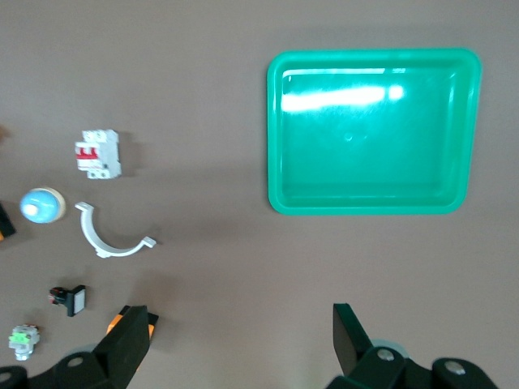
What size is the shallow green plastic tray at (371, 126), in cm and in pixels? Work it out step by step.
Physical span ≈ 33.4 cm
Edges: (268, 131), (473, 131)
Span in the image = 473 − 268 = 205 px
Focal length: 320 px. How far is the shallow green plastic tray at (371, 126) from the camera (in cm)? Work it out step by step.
Depth = focal length × physical span / span in the image = 320 × 33.4 / 205 = 52.1 cm
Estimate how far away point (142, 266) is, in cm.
59.3
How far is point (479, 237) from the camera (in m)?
0.566
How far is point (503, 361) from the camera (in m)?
0.619
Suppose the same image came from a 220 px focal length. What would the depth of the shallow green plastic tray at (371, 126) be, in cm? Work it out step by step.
Depth = focal length × physical span / span in the image = 220 × 33.4 / 205 = 35.8 cm
